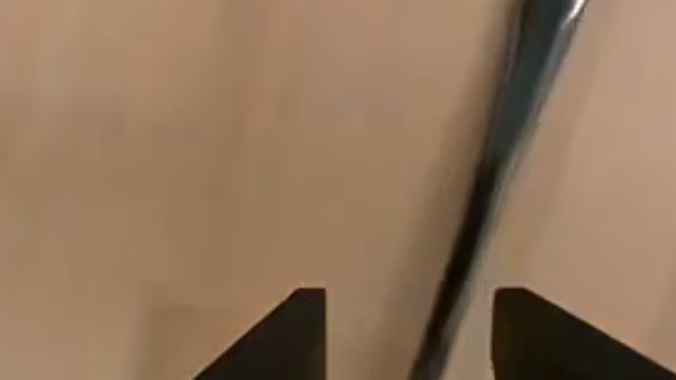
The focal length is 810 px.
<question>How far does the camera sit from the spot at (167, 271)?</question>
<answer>about 14.8 cm</answer>
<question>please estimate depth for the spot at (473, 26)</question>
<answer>about 14.9 cm</answer>
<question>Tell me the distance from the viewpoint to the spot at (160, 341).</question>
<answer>about 15.1 cm</answer>
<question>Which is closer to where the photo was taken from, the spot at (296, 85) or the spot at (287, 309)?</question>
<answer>the spot at (287, 309)</answer>
